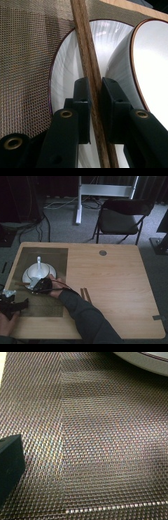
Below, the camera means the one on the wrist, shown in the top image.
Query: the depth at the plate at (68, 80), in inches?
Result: 5.4in.
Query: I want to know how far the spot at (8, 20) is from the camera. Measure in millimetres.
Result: 147mm.
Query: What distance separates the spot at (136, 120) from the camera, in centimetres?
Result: 6.6cm.
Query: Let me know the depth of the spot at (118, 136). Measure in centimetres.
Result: 7.9cm.
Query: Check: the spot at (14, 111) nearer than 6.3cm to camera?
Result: No.
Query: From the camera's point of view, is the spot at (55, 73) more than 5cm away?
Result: Yes.
